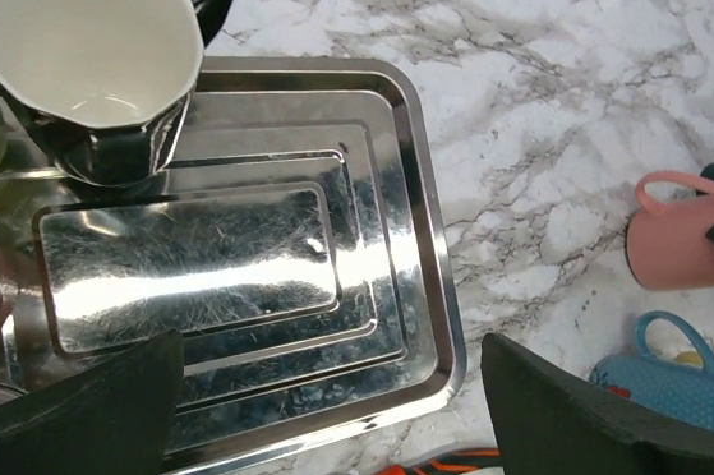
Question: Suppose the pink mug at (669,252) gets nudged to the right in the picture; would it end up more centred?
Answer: no

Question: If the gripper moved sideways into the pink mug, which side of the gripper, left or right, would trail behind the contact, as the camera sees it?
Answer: left

